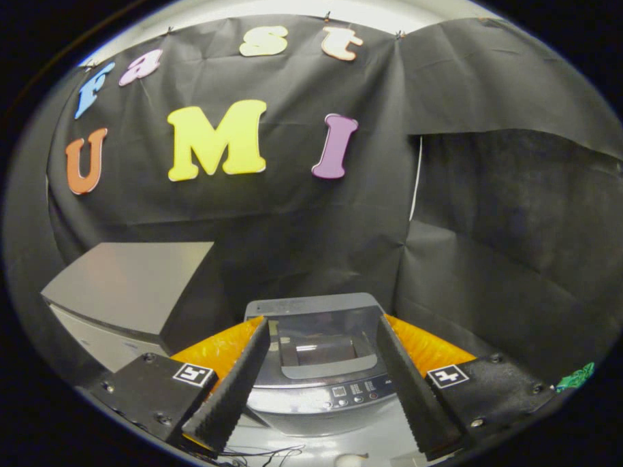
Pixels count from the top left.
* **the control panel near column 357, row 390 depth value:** 30.4 cm.
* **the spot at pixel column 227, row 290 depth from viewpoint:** 88.7 cm.
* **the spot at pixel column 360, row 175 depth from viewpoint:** 82.5 cm.
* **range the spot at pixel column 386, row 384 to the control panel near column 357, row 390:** 6.2 cm.
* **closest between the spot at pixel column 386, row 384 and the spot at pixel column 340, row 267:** The spot at pixel column 386, row 384.
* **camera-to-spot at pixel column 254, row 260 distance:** 85.8 cm.
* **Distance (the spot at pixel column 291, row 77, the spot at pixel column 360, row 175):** 52.7 cm.
